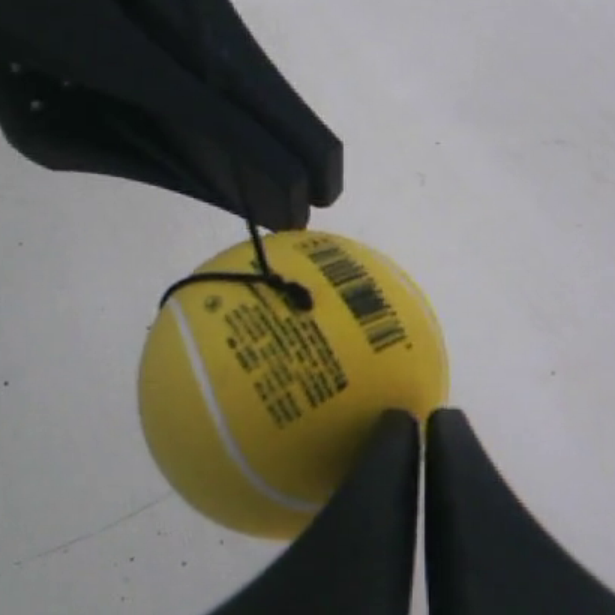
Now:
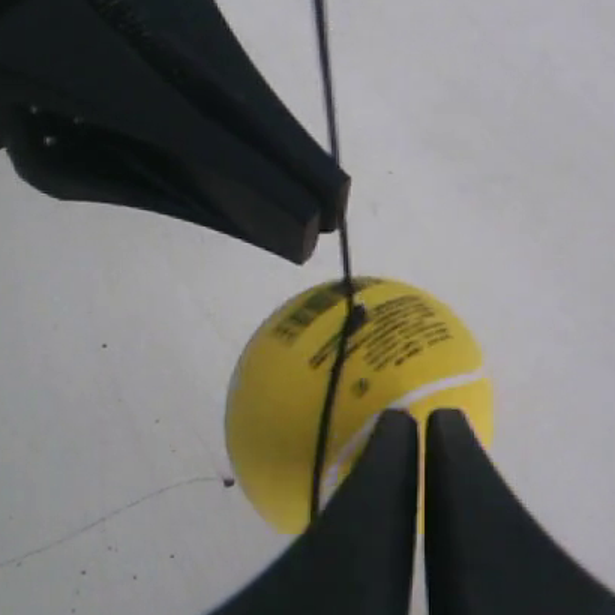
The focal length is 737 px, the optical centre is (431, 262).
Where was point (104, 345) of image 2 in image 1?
[147, 326]
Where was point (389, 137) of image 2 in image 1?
[433, 103]
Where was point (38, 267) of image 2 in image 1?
[80, 250]
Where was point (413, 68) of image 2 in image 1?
[456, 31]
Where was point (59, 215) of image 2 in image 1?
[100, 197]
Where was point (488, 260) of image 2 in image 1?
[542, 226]
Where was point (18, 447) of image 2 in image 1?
[64, 432]
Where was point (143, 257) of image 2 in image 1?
[184, 236]
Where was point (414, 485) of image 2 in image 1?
on the gripper
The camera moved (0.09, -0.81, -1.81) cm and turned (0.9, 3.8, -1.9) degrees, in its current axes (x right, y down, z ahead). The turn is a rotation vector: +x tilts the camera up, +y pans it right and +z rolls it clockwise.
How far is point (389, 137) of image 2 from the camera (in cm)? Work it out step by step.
In image 1: (433, 103)
Lens distortion: small
Without the rotation = (433, 103) rotated by (-0.9, -3.8, 1.9) degrees = (389, 114)
Shift in y = 114 - 137 = -23 px
Pixels from centre = 114 - 262 = -148 px
Depth = (focal length * move down - pixels from centre * move ahead) / shift = (737 * (-0.81) - (-148) * (-1.81)) / (-23) = (-596.97 - 267.88) / (-23) = -864.85 / (-23) = 37.6 cm
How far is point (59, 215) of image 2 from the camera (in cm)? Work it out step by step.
In image 1: (100, 197)
Lens distortion: small
Without the rotation = (100, 197) rotated by (-0.9, -3.8, 1.9) degrees = (42, 195)
Shift in y = 195 - 215 = -20 px
Pixels from centre = 195 - 262 = -67 px
Depth = (focal length * move down - pixels from centre * move ahead) / shift = (737 * (-0.81) - (-67) * (-1.81)) / (-20) = (-596.97 - 121.27) / (-20) = -718.24 / (-20) = 35.9 cm
